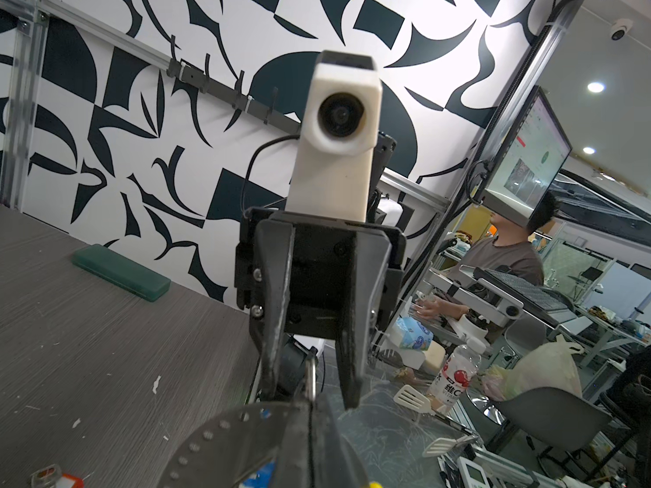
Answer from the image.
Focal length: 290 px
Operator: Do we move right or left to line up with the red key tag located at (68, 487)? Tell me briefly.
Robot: Left, judging by the image.
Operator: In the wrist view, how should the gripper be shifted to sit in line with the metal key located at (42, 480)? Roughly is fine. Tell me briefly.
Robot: Roughly 296 mm to the left and 279 mm down.
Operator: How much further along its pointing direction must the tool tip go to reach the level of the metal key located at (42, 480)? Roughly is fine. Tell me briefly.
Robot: 126 mm in the pointing direction.
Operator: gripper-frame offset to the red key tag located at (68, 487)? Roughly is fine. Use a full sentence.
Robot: Shift 271 mm to the left, 291 mm down and 125 mm forward.
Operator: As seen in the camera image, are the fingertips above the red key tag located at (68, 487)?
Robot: Yes.
